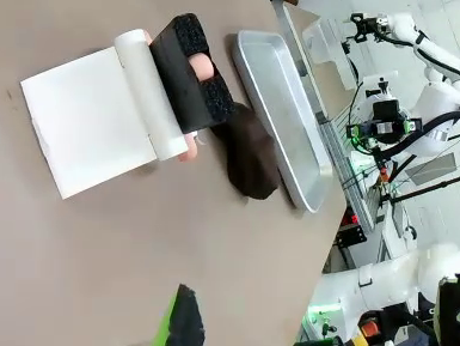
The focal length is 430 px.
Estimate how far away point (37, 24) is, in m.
0.336
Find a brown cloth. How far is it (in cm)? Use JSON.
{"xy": [252, 164], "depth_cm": 58.6}
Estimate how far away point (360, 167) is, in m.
2.179
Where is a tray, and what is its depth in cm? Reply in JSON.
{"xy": [263, 59], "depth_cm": 89.1}
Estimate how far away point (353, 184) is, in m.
2.153
